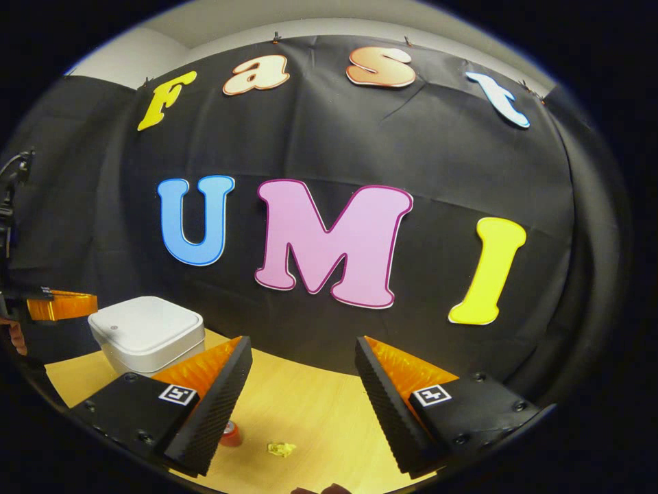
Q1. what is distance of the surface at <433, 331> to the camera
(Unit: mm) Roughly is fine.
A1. 458

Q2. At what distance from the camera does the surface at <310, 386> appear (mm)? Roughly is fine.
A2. 499

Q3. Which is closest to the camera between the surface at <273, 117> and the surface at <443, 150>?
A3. surface at <443, 150>

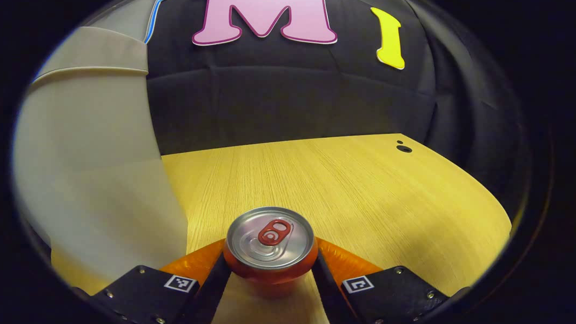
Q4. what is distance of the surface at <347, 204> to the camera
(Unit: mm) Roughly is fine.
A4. 271

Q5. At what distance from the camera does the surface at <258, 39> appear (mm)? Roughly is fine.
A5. 303

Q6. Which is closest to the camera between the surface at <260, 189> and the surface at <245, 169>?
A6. surface at <260, 189>

